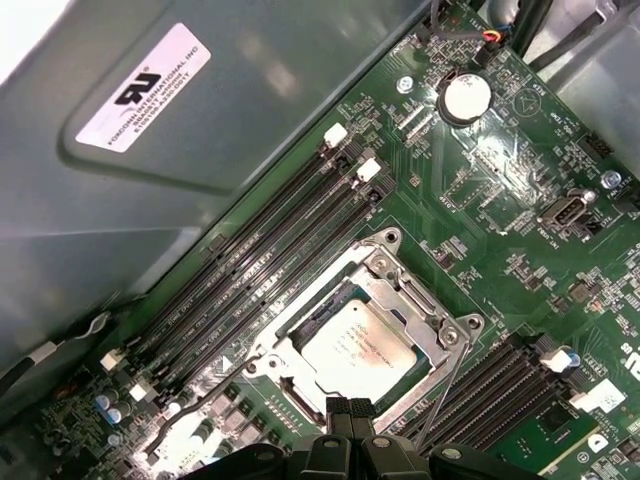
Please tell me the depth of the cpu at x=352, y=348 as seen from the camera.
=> 18.2 centimetres.
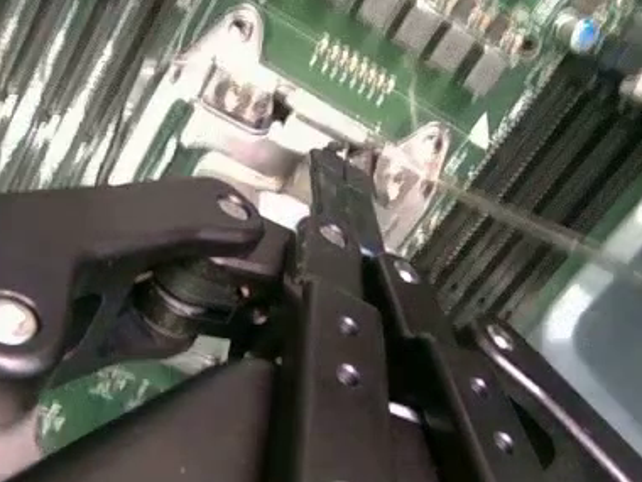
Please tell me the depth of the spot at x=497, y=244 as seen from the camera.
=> 18.9 centimetres.
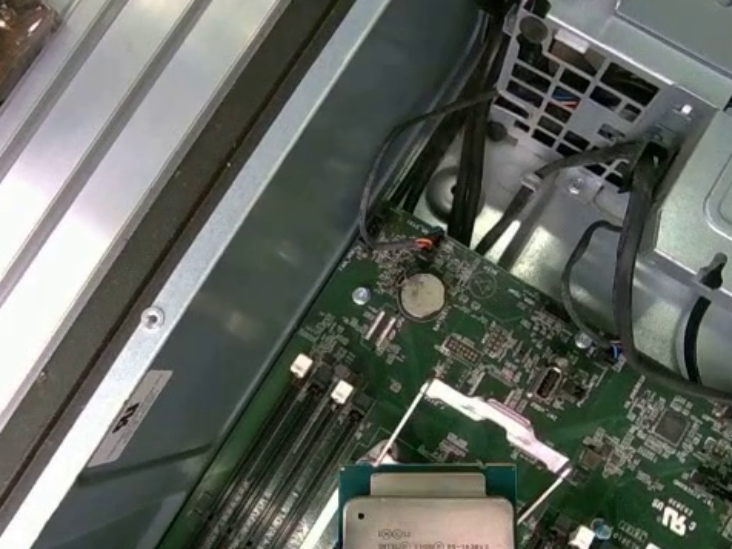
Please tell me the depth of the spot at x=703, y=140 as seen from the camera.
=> 19.6 centimetres.
